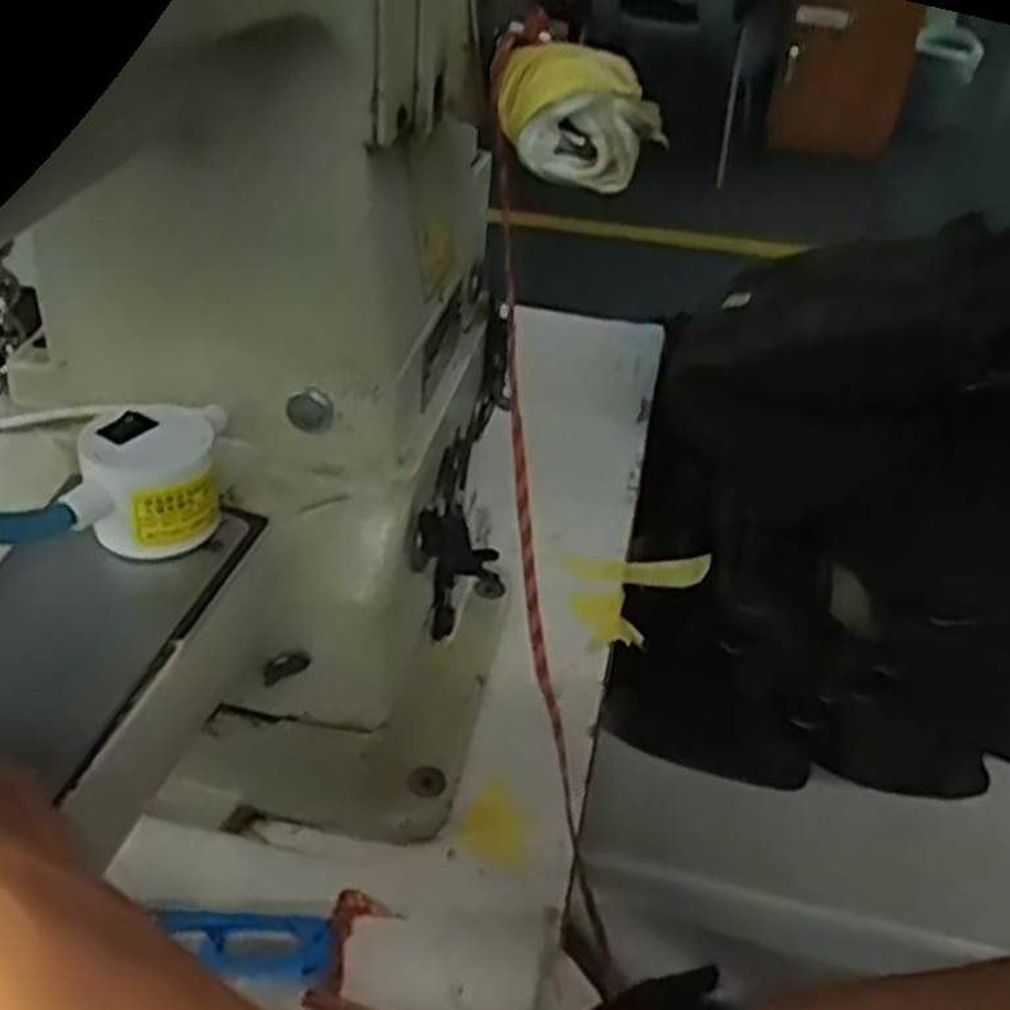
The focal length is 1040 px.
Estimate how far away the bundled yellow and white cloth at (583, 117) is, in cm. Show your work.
Edges: (497, 115), (661, 115)
Actual size ≈ 4.3 cm
Size in the image = 661 − 497 = 164 px
Depth = focal length × actual size ÷ size in the image = 1040 × 4.3 ÷ 164 = 27.3 cm
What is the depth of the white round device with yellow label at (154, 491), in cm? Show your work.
Edges: (62, 498), (219, 498)
Actual size ≈ 4.5 cm
Size in the image = 219 − 62 = 157 px
Depth = focal length × actual size ÷ size in the image = 1040 × 4.5 ÷ 157 = 29.8 cm
